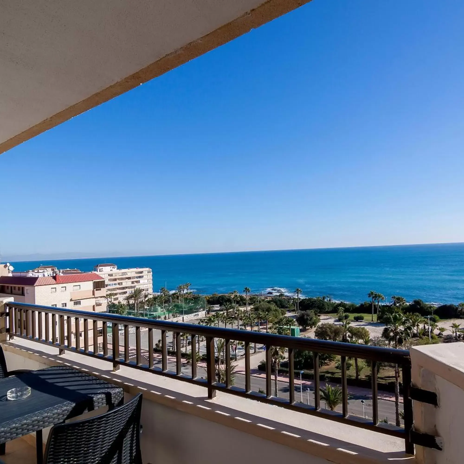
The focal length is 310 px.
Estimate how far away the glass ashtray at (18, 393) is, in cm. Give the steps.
Endpoints: (5, 396), (31, 391)
True span ≈ 14.7 cm
Span in the image = √((31 - 5)² + (396 - 391)²) = 26 px
Depth = focal length · true span / span in the image = 310 · 14.7 / 26 = 175.3 cm
